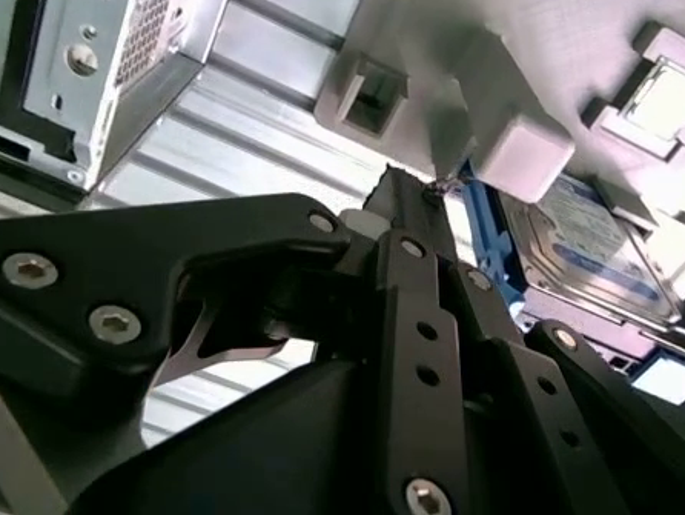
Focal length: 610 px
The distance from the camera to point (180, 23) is 30.9 cm.
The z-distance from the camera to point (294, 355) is 46.8 cm.
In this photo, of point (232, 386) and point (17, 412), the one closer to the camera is point (17, 412).
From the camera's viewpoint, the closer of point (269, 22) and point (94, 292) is point (94, 292).
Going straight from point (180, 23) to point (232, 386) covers 28.4 cm.
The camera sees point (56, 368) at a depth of 6.9 cm.
